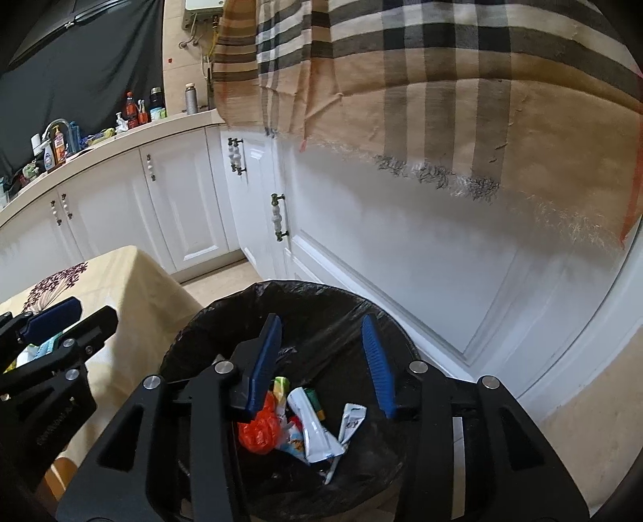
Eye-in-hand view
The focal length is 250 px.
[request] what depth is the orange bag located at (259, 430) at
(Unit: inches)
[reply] Roughly 8.3in.
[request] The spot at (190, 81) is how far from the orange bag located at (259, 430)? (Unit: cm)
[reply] I'd say 165.3cm.
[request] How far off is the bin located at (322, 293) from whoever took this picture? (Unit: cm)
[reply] About 30.9cm.
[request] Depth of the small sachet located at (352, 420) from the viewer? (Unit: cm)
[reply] 24.2cm, roughly.
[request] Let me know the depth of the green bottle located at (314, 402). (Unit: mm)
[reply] Depth: 271mm.
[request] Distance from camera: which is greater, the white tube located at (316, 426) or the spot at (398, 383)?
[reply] The white tube located at (316, 426) is further away.
